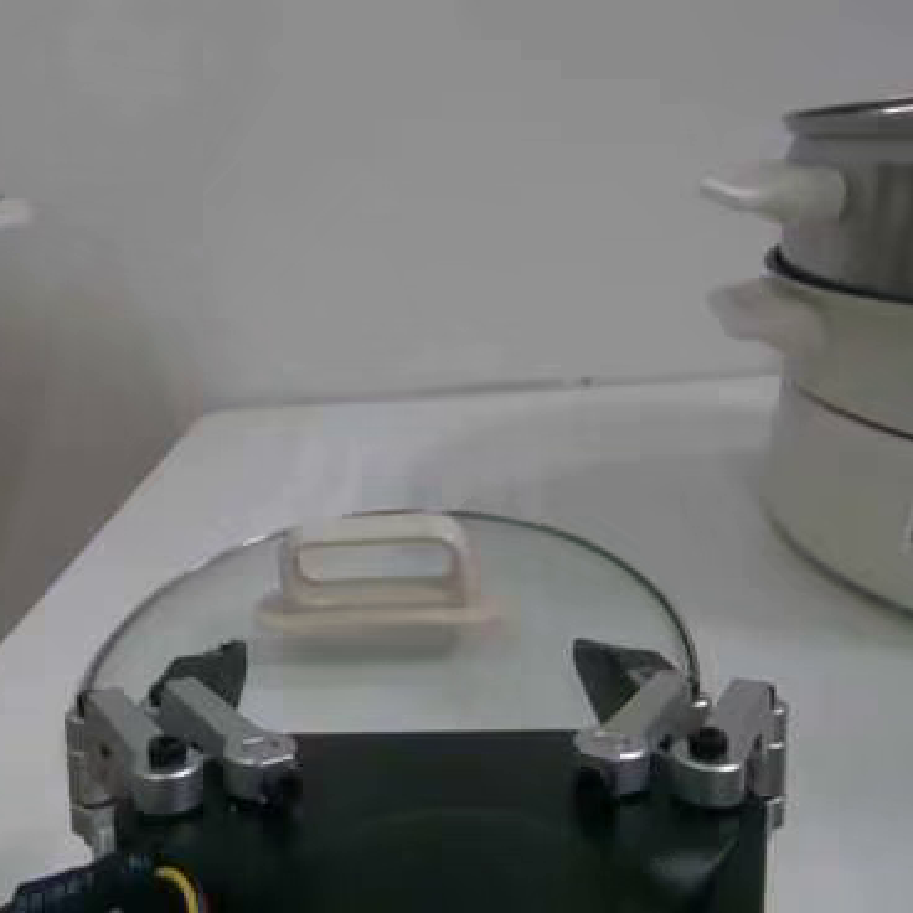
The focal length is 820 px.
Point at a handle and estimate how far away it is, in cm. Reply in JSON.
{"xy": [790, 192], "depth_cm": 36.2}
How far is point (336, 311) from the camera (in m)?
0.74
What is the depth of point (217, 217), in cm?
71.9
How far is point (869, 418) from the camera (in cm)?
36.2
